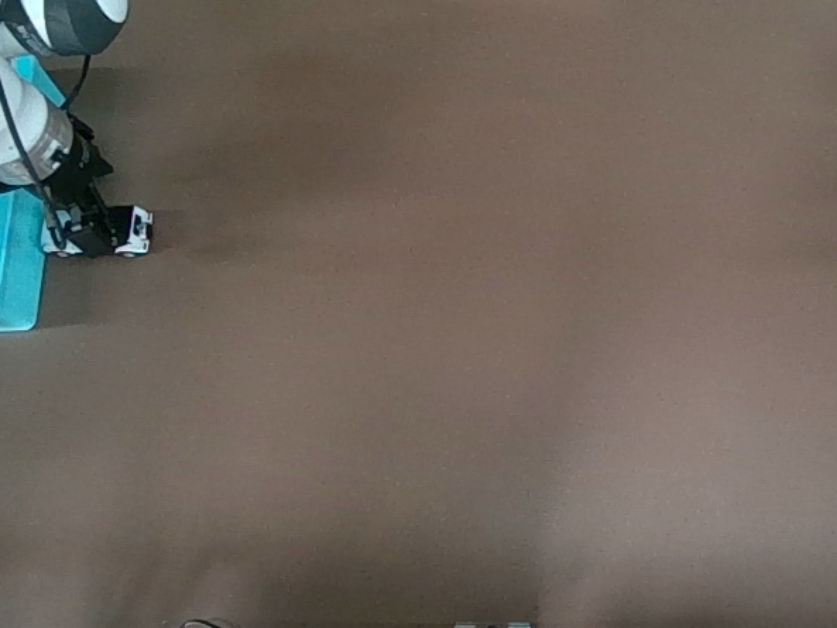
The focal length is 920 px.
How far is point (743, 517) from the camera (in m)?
1.00
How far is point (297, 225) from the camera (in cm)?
110.8
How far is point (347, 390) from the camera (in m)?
1.04
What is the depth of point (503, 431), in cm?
102.9
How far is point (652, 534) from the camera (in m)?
1.00
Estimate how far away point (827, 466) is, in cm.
101.9
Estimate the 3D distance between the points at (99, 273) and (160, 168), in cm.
14.4
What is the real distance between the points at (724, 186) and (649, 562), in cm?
44.6
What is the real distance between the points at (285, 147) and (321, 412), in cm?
33.4
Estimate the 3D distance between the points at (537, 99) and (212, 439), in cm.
55.8
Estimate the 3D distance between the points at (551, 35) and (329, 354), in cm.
49.1
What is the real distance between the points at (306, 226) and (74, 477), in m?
0.38
